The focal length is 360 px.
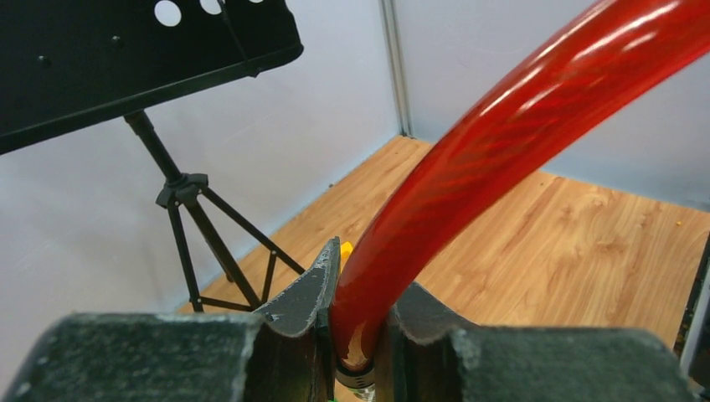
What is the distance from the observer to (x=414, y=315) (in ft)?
0.262

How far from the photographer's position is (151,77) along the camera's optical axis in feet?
1.168

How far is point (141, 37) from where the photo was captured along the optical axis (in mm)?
340

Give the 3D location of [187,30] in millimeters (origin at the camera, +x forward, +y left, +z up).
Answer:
(347, 169, 168)

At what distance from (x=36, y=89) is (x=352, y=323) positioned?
1.354 feet

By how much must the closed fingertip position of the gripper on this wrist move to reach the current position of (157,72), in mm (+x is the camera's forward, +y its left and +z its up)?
(206, 200, 148)

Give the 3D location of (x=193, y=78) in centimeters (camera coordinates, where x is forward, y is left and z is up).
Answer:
(36.4, 17.0, 12.8)

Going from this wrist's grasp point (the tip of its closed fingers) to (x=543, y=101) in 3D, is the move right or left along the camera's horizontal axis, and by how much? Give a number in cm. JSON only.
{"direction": "right", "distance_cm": 2.5}

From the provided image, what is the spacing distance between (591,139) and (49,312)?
103.6cm

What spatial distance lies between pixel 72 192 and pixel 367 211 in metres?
0.530

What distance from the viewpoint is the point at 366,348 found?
8.8cm

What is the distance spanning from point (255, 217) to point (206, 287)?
177mm

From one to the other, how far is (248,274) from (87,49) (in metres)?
0.505

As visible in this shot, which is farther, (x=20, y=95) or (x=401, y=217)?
(x=20, y=95)

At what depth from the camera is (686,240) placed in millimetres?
591

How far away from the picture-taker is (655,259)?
578mm

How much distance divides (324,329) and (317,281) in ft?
0.105

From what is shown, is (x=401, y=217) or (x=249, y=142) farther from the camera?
(x=249, y=142)

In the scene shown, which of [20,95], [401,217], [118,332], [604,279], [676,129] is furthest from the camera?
[676,129]

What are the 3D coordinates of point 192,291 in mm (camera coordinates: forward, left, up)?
(500, 234, -120)

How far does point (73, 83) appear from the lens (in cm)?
33.9

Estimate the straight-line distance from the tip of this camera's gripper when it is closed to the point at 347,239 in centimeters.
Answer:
61.4

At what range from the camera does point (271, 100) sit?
0.744 m

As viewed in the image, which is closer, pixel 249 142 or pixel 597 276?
pixel 597 276

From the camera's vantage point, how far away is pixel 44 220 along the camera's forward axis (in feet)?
1.757

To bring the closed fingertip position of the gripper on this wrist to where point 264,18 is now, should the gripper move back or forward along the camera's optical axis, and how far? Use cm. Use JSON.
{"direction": "forward", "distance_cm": 21.4}

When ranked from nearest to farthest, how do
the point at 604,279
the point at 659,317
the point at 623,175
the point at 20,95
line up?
the point at 20,95 → the point at 659,317 → the point at 604,279 → the point at 623,175
